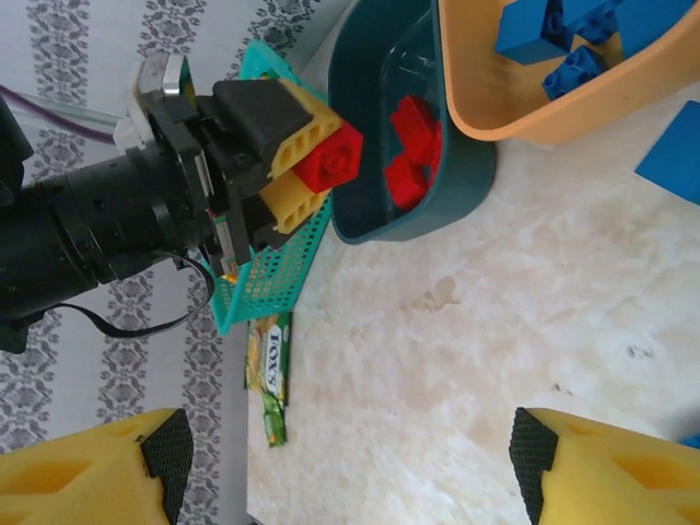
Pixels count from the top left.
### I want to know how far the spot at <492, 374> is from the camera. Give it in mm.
approximately 320 mm

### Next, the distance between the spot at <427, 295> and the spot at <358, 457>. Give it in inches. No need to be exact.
approximately 8 in

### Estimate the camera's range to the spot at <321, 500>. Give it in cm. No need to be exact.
approximately 52 cm

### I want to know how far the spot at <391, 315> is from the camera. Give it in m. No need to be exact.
approximately 0.43 m

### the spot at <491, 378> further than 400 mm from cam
nope

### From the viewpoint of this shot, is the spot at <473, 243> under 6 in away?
nope

